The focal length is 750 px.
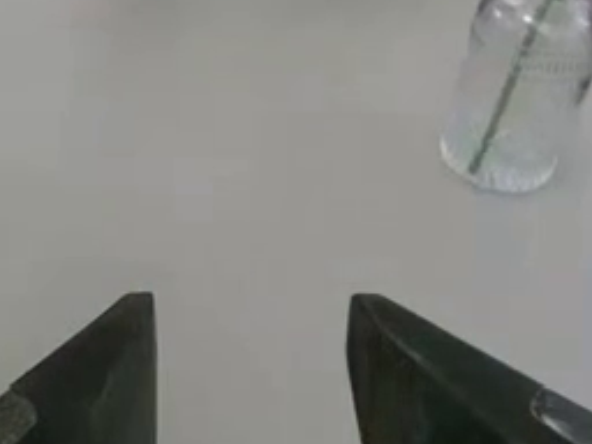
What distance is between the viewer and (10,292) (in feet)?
1.106

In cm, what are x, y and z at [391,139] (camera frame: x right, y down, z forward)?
(5.4, -4.8, 44.9)

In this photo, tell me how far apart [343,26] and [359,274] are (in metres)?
0.233

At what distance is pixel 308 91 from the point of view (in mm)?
476

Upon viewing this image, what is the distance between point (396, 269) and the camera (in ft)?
1.228

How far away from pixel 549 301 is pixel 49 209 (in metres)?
0.249

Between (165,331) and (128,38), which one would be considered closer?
(165,331)

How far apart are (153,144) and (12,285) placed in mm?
124

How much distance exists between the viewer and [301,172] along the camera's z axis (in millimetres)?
418

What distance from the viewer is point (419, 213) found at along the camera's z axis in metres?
0.405

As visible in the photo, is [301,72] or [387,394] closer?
[387,394]

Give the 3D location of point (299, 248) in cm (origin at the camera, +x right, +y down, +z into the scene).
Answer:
(0.0, 1.3, 37.7)

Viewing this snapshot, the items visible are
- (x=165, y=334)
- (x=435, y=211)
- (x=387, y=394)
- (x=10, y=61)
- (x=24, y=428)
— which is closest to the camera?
(x=24, y=428)

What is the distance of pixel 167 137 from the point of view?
42.9cm

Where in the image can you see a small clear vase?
[523, 70]

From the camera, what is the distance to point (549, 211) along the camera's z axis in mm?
418

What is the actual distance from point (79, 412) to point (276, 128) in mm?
385

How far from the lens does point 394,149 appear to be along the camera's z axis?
442 mm
